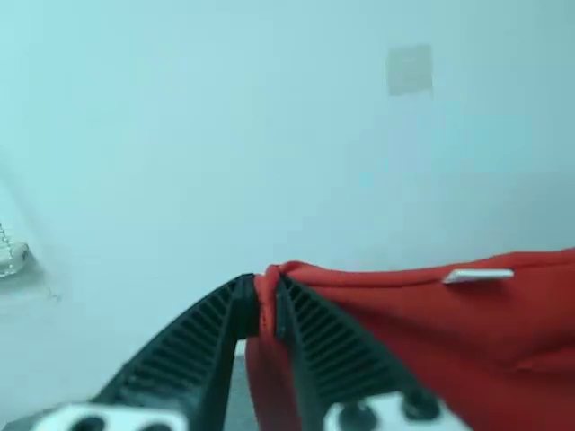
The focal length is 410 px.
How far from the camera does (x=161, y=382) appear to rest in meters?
0.086

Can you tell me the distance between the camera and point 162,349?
94 mm

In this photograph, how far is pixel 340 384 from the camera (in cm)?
8.6

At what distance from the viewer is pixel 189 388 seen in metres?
0.084

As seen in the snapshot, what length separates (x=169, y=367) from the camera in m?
0.089
